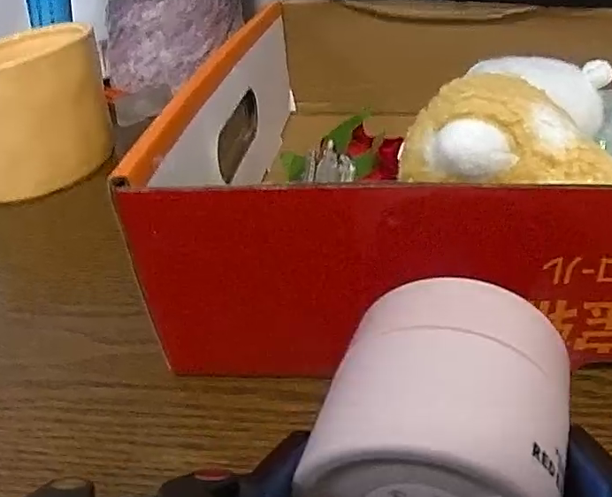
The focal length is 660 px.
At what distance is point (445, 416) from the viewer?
110mm

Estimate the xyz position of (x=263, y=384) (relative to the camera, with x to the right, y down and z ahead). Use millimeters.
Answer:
(-14, 43, 209)

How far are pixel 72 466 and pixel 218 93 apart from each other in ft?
0.501

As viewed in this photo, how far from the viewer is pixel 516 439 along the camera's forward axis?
0.358 ft

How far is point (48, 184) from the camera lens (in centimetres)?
35.0

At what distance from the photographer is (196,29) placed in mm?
444

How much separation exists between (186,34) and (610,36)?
279mm

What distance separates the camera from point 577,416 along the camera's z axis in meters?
0.180

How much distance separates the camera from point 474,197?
159mm

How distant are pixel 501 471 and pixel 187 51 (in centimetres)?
40.4

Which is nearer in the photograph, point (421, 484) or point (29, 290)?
point (421, 484)

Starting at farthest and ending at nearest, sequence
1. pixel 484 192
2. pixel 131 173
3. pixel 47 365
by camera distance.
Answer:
pixel 47 365 → pixel 131 173 → pixel 484 192

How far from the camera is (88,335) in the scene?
0.241 meters

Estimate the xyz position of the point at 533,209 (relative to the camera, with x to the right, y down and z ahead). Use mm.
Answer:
(57, -10, 159)

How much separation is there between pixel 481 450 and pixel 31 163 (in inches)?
12.16

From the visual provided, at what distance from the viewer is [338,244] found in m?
0.174

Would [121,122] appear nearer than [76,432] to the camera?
No

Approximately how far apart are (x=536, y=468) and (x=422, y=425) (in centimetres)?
2.2

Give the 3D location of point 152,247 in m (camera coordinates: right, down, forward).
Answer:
(-0.044, -0.001, 0.185)

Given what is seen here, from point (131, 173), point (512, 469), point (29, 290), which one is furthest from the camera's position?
point (29, 290)

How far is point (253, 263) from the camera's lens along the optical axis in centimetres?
18.2

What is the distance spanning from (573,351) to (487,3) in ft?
0.763

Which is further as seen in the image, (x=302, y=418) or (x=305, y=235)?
(x=302, y=418)
